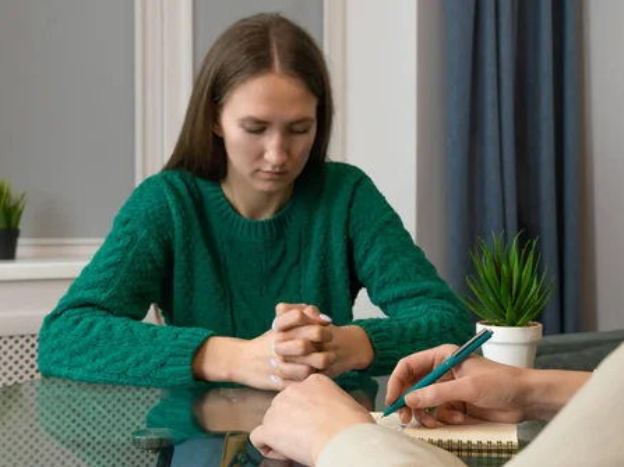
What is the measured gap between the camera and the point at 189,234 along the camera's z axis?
5.94ft

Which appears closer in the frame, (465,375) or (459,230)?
(465,375)

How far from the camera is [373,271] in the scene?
1.86 metres

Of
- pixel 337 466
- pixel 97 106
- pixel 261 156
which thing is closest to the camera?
pixel 337 466

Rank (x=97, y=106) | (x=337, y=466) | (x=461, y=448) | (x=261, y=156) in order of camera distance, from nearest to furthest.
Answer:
(x=337, y=466), (x=461, y=448), (x=261, y=156), (x=97, y=106)

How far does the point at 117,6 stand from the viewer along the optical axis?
315cm

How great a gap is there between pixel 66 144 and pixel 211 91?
1385mm

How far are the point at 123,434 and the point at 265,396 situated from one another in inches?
10.3

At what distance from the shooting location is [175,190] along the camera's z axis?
183cm

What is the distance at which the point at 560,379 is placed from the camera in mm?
1094

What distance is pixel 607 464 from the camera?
18.5 inches

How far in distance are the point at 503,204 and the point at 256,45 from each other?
5.52 feet

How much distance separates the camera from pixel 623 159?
133 inches

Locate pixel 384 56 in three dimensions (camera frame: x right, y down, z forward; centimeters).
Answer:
(24, -60, 326)

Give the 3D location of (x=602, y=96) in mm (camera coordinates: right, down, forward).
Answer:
(1044, -492, 3460)

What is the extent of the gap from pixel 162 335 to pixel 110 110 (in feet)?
5.94

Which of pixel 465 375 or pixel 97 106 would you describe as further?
pixel 97 106

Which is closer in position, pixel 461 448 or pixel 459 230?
pixel 461 448

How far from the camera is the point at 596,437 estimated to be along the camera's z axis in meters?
0.48

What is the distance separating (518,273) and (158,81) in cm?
178

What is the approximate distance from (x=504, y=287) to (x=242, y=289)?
19.4 inches

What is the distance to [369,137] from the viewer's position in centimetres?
333

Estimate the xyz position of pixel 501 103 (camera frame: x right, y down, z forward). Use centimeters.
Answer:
(64, -44, 326)
